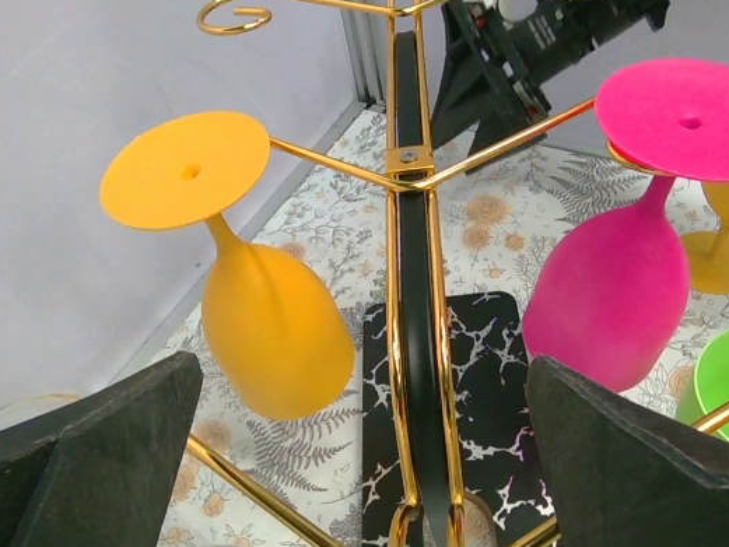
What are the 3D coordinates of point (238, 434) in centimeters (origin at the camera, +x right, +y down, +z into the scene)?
(-11.1, 14.2, 47.2)

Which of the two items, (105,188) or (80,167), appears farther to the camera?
(80,167)

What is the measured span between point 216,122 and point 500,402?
30.2cm

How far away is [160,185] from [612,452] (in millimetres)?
199

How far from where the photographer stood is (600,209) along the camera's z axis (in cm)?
56.1

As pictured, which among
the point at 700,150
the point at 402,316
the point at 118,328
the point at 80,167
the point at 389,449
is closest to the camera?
the point at 402,316

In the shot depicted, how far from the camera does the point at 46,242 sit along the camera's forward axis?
0.451 m

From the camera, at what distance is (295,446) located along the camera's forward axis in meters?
0.456

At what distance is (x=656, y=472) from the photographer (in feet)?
0.267

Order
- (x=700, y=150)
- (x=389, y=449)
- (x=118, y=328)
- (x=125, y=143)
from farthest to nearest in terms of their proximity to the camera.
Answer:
(x=118, y=328)
(x=125, y=143)
(x=389, y=449)
(x=700, y=150)

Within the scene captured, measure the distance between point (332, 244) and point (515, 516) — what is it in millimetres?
335

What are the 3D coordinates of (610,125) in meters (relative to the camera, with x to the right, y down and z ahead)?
(0.096, -0.058, 0.212)

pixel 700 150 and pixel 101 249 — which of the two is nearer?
pixel 700 150

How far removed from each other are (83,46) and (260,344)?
1.012 ft

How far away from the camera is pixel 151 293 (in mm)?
567

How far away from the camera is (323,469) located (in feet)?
1.439

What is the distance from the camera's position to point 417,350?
0.174m

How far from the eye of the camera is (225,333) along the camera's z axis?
287mm

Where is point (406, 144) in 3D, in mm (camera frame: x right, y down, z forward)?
(18, -54, 233)

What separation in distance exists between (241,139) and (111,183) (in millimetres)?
58

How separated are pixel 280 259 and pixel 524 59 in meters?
0.305

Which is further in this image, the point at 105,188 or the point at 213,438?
the point at 213,438

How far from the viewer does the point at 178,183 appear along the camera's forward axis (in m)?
0.230
